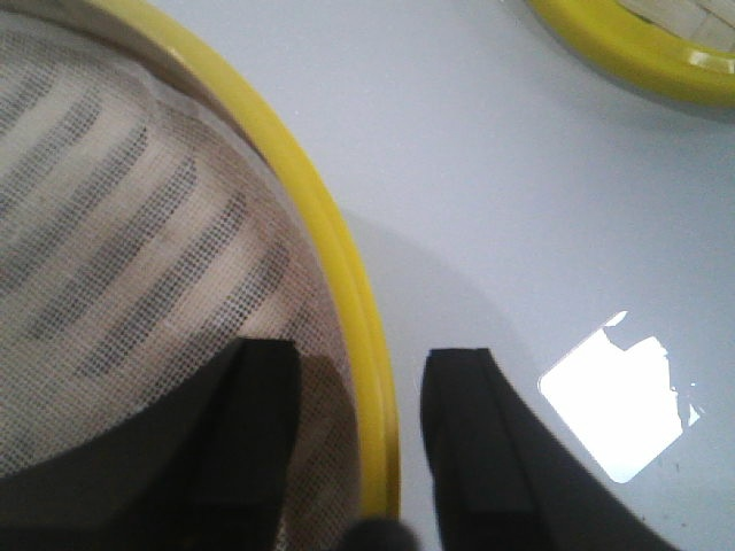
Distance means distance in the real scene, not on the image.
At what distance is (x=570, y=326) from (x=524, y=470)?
15.6 cm

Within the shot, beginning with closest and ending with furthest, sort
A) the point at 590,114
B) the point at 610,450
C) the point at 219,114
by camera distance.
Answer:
the point at 219,114
the point at 610,450
the point at 590,114

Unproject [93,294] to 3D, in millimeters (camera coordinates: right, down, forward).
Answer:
(-77, 12, 158)

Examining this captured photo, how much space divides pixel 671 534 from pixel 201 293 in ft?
0.636

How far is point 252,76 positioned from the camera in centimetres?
24.0

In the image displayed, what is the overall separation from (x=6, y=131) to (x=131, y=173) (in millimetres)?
38

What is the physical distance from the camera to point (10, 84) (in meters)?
0.162

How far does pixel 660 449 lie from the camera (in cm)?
21.7

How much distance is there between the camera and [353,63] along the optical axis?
24.0 centimetres

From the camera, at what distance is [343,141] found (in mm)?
235

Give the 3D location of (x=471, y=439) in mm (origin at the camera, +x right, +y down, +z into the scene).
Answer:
(16, 29, 85)

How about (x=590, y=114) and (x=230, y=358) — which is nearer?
(x=230, y=358)

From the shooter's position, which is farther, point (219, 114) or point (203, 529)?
point (219, 114)

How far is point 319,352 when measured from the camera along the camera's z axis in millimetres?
147

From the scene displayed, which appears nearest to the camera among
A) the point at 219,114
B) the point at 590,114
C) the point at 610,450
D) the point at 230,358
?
the point at 230,358

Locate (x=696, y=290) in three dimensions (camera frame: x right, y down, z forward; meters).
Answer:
(0.131, 0.016, 0.226)

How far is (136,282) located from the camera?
158 mm

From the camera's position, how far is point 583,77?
0.241 metres

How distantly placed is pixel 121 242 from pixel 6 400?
0.168 feet

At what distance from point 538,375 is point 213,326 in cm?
13.1

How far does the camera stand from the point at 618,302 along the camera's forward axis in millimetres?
226

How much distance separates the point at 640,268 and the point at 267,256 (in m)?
0.155

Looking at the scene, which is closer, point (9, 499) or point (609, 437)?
point (9, 499)
